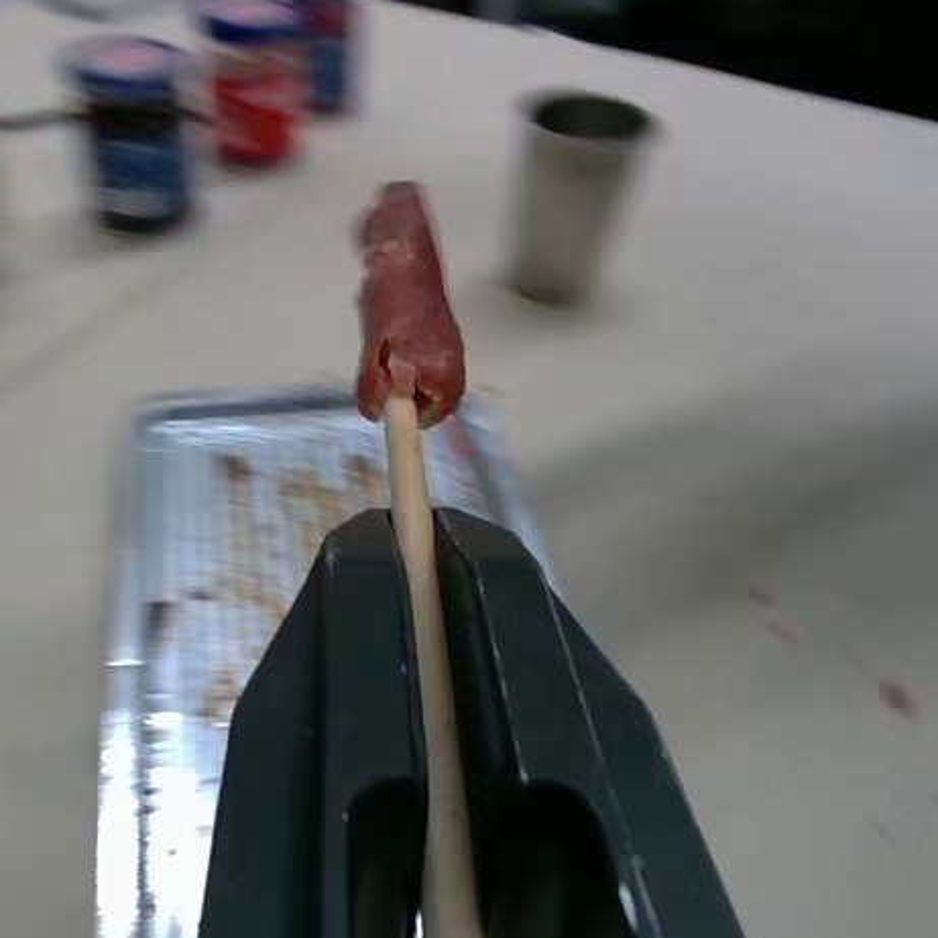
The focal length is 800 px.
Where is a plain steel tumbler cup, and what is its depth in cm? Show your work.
Location: (576, 190)
Edge pixels: (515, 192), (622, 205)
Size in pixels = √((622 - 515)² + (205 - 192)²) = 108 px
Real size ≈ 4.8 cm
Depth = focal length · real size / size in pixels = 800 · 4.8 / 108 = 35.6 cm
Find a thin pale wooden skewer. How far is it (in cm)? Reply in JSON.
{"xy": [407, 521], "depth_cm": 9.2}
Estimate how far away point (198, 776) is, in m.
0.200
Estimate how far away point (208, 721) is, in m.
0.210
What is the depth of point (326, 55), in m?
0.487
